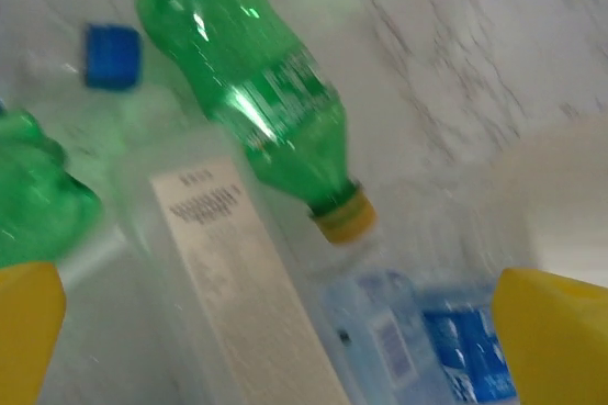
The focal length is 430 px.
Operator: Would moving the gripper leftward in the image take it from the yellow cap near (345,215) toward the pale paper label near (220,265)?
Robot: yes
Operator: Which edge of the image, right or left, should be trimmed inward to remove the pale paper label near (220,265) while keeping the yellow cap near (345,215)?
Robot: left
